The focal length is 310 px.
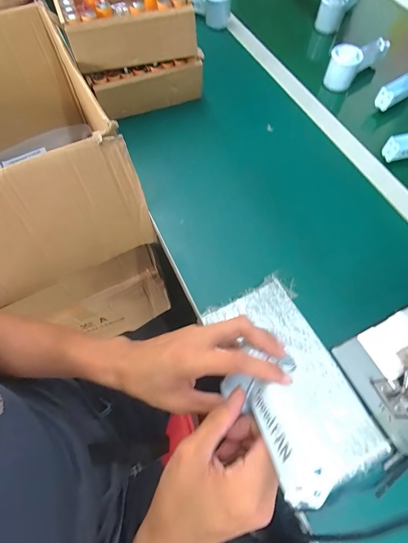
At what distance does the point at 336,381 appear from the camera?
366 mm

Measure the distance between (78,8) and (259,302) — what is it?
493mm

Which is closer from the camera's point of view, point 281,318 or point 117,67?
point 281,318

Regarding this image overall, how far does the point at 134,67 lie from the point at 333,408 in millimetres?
568

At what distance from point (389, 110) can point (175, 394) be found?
0.647 meters

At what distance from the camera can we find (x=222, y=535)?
0.227 meters

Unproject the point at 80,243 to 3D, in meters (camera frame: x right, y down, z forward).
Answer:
(-0.188, -0.043, 0.465)

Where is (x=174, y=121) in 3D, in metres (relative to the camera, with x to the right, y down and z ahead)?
(-0.061, -0.309, 0.623)

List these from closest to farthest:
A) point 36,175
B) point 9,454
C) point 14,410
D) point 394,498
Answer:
point 9,454 < point 14,410 < point 36,175 < point 394,498

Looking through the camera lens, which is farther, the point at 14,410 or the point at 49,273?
the point at 49,273

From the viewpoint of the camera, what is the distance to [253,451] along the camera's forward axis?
23.3cm

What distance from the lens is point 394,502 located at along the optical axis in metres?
0.537

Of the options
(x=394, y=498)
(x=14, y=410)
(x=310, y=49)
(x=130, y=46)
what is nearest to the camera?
(x=14, y=410)

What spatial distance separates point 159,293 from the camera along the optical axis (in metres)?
0.875

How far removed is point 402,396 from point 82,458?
0.385 meters

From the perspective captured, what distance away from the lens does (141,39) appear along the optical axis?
44.9 centimetres

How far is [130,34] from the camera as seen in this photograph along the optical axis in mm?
438

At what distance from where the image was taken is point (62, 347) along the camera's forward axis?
0.339 m

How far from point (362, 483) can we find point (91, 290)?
62.8 centimetres

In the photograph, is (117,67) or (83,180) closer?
(83,180)

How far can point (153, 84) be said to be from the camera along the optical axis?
0.512 metres

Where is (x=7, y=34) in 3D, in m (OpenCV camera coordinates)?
(-0.366, -0.443, 0.556)

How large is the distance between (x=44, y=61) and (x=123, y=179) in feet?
1.465
